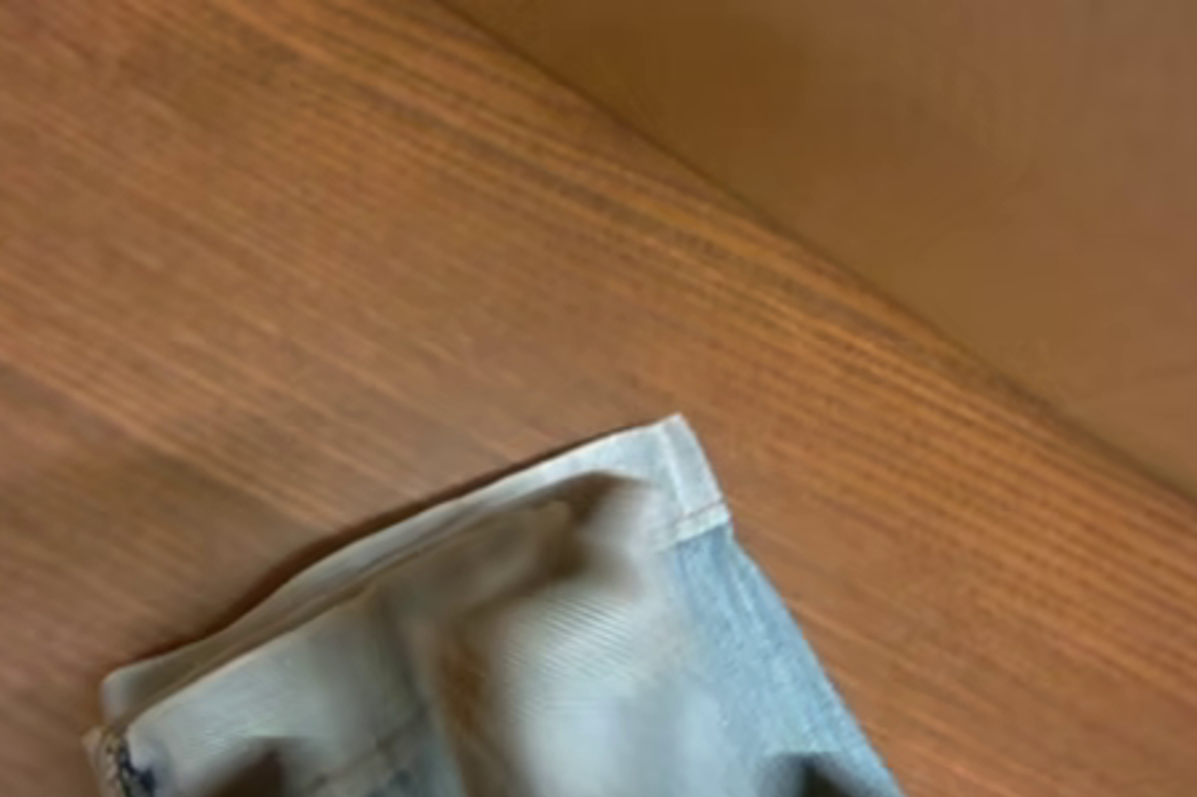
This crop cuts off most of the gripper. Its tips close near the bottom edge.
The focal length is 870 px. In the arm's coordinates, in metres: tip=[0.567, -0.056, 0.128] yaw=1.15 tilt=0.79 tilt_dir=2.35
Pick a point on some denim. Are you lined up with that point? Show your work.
Denim: at (299, 681)
Spot straight below the gripper: (365, 751)
Error right in the image ≈ -0.016 m
Error up in the image ≈ 0.016 m
Image right, in the arm's axes = (cos(yaw), sin(yaw)) = (cos(1.15), sin(1.15)) = (0.408, 0.913)
Image up, in the arm's axes = (-sin(yaw), cos(yaw)) = (-0.913, 0.408)
Move = error right × image right + error up × image up = -0.016 × (0.408, 0.913) + 0.016 × (-0.913, 0.408) = (-0.021, -0.008) m
Target = tip + move = (0.567, -0.056) + (-0.021, -0.008) = (0.546, -0.064) m
Distance to move = √((-0.021)² + (-0.008)²) = 0.022 m
Lined up (within 0.02 m)? 0.022 ≥ 0.02, so no
